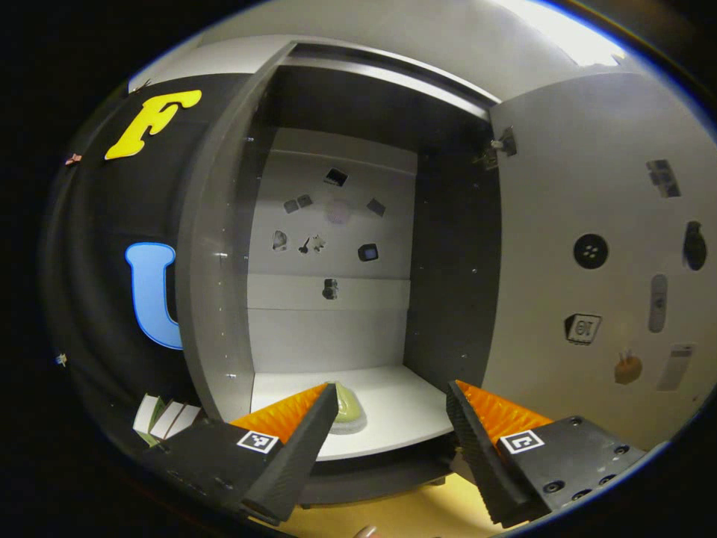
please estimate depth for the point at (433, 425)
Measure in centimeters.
Approximately 27.2 cm.

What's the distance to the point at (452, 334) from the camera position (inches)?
Approximately 14.9 in.

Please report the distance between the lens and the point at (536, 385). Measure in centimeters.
Approximately 19.3 cm.

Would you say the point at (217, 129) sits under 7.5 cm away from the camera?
No.

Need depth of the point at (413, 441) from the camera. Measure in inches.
Approximately 9.4 in.

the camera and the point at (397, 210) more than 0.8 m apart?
No.

